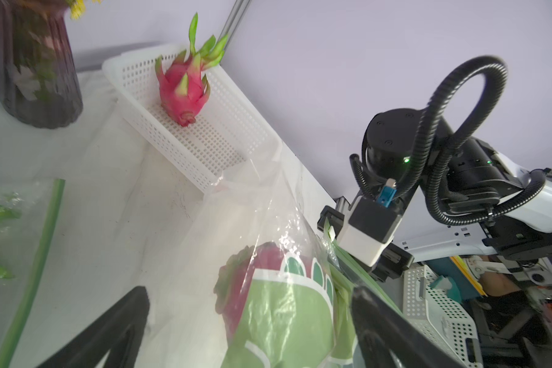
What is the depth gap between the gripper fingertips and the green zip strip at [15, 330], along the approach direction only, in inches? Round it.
Something like 3 in.
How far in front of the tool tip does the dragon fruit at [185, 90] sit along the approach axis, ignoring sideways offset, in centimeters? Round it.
41 cm from the fingertips.
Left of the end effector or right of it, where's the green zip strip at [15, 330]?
It's left for the green zip strip at [15, 330].
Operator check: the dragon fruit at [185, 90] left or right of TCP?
The answer is left.
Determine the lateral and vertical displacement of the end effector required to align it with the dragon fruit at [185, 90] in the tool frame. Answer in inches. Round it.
Go 6 in to the left and 2 in up.
